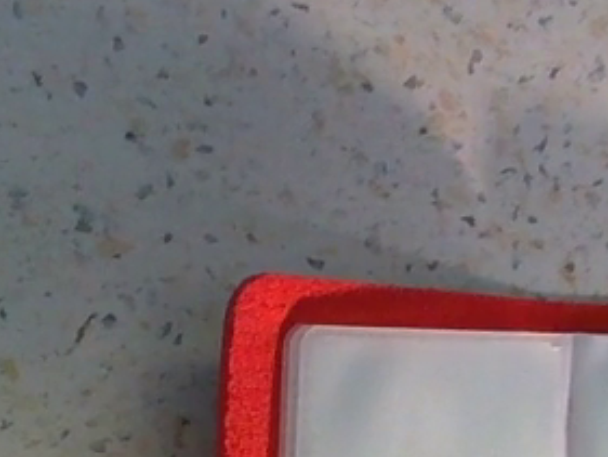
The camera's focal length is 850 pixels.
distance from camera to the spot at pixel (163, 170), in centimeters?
13.6 cm
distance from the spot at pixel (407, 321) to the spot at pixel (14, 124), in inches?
2.7 in
